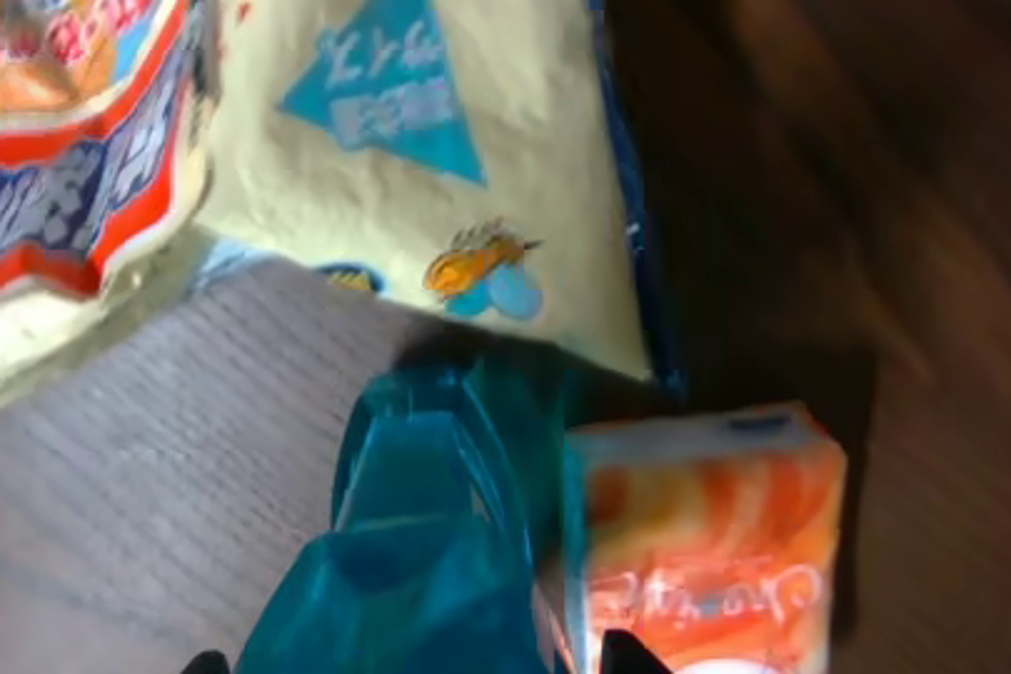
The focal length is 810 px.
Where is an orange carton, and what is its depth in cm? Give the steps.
Pixel: (702, 557)
Opposite edges: (567, 563), (832, 569)
Apparent size = √((832 - 567)² + (569 - 563)²) = 265 px
Actual size ≈ 5.3 cm
Depth = focal length · actual size / apparent size = 810 · 5.3 / 265 = 16.2 cm
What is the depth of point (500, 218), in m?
0.12
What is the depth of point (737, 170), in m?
0.16
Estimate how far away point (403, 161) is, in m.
0.11
